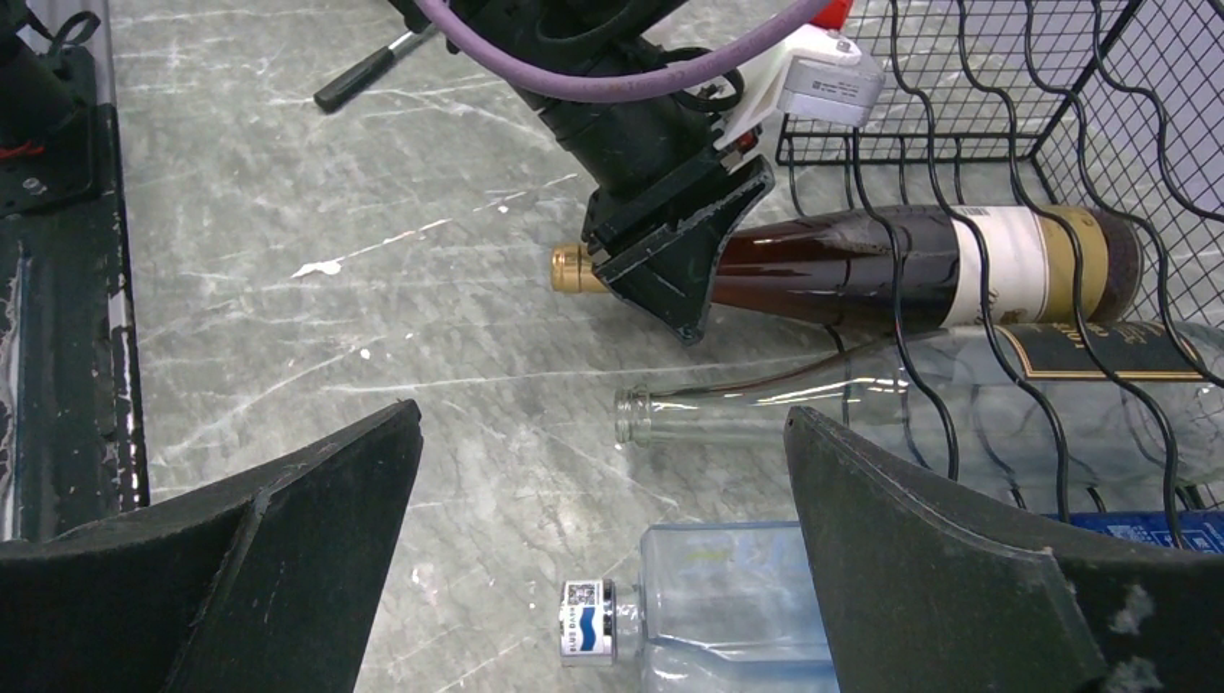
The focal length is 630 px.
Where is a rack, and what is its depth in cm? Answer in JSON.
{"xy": [1110, 130], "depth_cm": 48.6}
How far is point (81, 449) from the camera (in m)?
0.365
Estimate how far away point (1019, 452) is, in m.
0.283
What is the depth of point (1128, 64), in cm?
45.0
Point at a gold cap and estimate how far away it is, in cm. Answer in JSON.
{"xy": [575, 280], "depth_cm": 35.2}
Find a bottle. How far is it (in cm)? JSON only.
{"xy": [716, 624], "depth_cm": 23.7}
